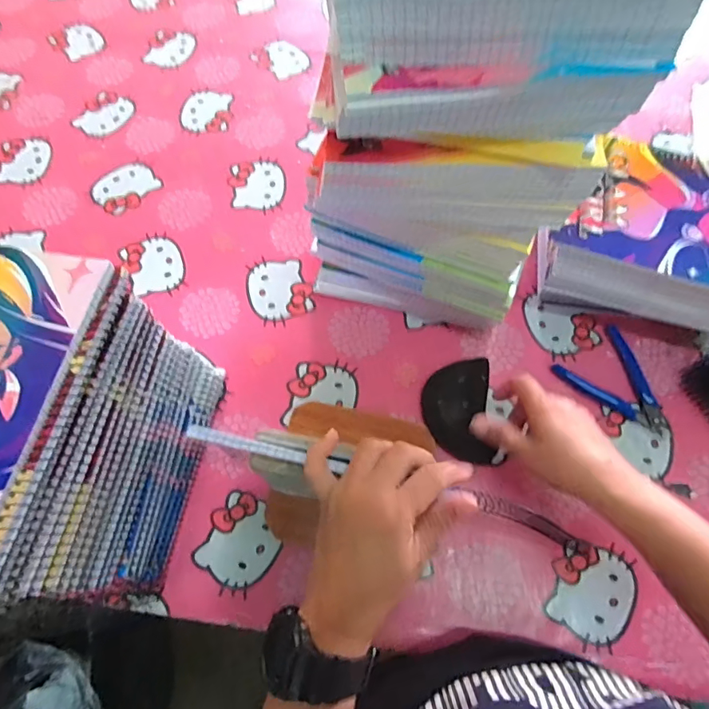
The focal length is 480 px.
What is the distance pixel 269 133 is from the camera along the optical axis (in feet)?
2.149

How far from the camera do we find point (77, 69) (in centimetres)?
72.1

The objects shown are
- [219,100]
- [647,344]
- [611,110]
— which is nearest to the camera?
[611,110]

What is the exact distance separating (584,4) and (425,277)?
237mm

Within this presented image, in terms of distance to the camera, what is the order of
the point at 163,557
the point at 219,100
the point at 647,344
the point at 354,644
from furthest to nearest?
1. the point at 219,100
2. the point at 647,344
3. the point at 163,557
4. the point at 354,644

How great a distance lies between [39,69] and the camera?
2.371 ft

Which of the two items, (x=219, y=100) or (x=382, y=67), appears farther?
(x=219, y=100)

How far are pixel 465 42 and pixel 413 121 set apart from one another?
51 mm

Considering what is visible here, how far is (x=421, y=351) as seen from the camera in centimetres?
53.0

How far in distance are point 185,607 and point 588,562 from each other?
14.48 inches

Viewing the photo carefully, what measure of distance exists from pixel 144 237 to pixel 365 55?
1.325 feet

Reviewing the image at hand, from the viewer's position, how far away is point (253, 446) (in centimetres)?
34.0

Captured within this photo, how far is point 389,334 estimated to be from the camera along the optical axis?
1.770 feet

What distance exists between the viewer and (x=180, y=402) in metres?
0.441

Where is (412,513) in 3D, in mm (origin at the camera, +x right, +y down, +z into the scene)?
(35, 97, 295)

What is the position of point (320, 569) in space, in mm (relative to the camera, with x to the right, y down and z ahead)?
(-21, 136, 306)

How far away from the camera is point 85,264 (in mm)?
314

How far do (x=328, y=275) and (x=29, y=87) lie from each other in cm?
56.6

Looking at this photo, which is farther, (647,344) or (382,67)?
(647,344)

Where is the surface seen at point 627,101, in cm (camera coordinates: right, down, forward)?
(17.5, -16.2, 31.2)

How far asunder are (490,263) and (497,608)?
1.002ft

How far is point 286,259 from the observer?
22.83 inches
